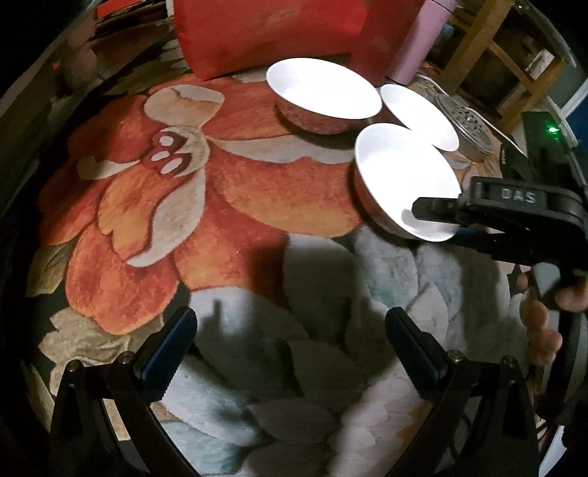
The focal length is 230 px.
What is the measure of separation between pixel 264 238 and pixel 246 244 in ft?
0.046

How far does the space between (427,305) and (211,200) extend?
206 mm

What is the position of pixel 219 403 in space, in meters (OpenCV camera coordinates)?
(-0.051, 0.111, 0.123)

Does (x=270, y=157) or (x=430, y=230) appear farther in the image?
(x=270, y=157)

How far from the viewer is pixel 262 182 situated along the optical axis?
183mm

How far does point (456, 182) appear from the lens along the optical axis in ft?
0.528

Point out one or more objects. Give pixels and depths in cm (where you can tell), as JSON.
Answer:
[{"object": "round floral rug", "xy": [228, 205], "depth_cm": 17.1}, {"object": "red cushion", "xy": [264, 33]}, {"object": "largest bowl", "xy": [323, 91], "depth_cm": 20.5}, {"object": "green light", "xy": [551, 130]}, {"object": "pink cylinder", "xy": [419, 40]}, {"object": "perforated metal lid", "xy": [470, 128], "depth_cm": 24.4}]

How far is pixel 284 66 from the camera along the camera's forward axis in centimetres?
17.8

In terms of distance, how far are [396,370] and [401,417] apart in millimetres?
49

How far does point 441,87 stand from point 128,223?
593mm

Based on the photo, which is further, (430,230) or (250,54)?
(250,54)

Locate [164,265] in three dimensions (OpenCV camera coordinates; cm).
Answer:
(-9.5, 1.6, 14.8)

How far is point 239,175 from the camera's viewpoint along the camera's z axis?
0.182 m

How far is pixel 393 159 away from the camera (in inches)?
7.19

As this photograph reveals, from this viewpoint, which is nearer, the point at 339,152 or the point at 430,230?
the point at 430,230

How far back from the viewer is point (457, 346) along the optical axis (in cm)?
16.4

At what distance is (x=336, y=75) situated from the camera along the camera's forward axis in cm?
19.3

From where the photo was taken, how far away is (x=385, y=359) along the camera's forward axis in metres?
0.152
